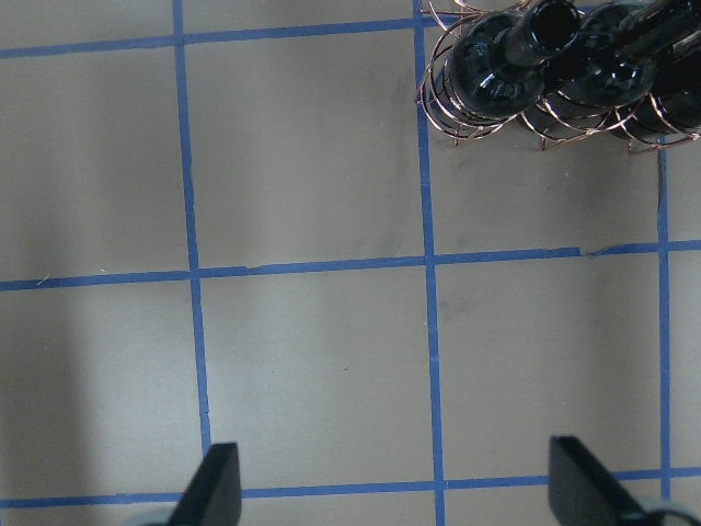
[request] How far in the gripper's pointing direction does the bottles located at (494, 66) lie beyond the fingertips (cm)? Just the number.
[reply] 19.3
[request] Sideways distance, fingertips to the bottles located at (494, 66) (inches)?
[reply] 3.2 right
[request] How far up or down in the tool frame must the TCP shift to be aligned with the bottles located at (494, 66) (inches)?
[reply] 6.8 up
